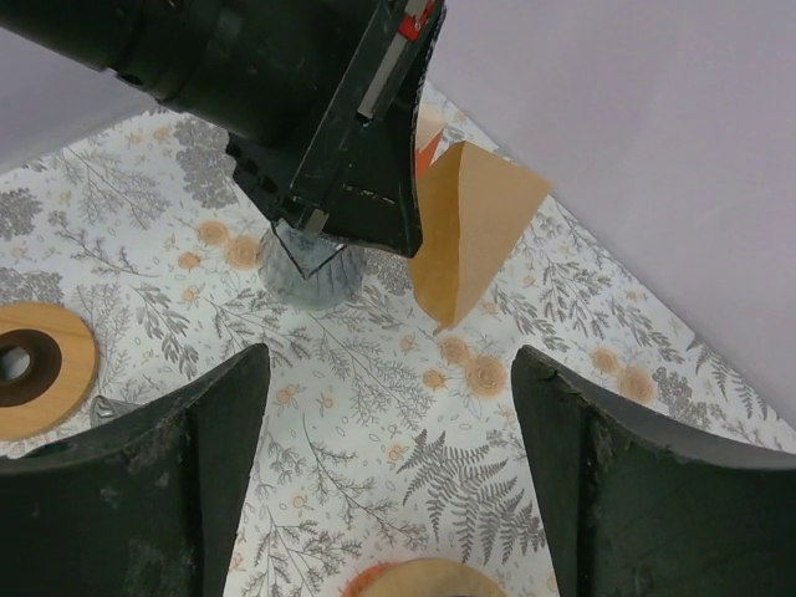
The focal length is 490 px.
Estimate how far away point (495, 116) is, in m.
0.612
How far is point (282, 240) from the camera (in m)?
0.438
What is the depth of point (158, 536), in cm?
7.9
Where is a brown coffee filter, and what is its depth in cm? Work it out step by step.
Location: (56, 379)
Endpoints: (49, 305), (49, 428)
Span in the image = 428 − 305 = 123 px
Physical span ≈ 11.1 cm
Distance = focal length × physical span ÷ span in the image = 490 × 11.1 ÷ 123 = 44.2 cm
